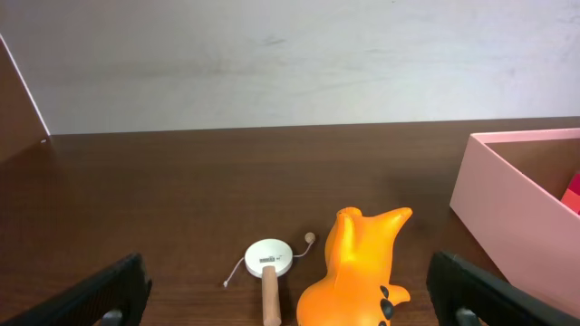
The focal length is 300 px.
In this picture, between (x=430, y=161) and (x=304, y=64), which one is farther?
(x=304, y=64)

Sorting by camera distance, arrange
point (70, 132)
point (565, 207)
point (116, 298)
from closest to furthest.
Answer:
point (116, 298) → point (565, 207) → point (70, 132)

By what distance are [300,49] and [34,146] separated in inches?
22.96

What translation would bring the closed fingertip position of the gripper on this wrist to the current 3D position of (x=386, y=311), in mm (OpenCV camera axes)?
(68, 69, 108)

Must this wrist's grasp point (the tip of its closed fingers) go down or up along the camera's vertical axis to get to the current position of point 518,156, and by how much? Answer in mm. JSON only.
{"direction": "up", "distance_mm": 43}

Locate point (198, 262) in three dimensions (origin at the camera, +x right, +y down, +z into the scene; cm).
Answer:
(-10.1, 10.7, 31.8)

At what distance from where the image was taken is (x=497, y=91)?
0.58 m

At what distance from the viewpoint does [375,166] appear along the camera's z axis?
469 millimetres

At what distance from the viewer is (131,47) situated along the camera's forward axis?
0.56 m

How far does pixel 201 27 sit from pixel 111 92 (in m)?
0.24

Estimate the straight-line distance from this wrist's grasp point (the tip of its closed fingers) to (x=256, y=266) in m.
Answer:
0.21

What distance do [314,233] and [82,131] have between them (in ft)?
1.95

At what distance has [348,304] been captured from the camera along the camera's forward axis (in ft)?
0.67

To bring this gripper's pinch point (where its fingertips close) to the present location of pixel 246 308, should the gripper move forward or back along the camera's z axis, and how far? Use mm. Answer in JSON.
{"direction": "forward", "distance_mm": 172}

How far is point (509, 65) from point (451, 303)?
2.105 feet

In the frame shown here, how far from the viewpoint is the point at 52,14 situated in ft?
1.75

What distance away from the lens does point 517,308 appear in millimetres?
60

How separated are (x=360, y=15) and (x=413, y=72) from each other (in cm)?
15.1

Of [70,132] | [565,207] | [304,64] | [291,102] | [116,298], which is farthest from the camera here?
[70,132]

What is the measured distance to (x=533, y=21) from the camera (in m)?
0.52

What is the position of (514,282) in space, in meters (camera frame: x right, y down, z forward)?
(0.203, 0.108, 0.264)

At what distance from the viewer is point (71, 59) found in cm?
57.2

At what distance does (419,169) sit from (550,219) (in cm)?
23.5

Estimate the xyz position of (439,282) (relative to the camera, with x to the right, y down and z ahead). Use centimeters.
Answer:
(4.5, 3.6, 8.9)

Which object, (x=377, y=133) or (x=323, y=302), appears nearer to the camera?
(x=323, y=302)

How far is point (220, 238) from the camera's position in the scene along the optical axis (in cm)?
34.7

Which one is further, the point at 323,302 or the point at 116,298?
the point at 323,302
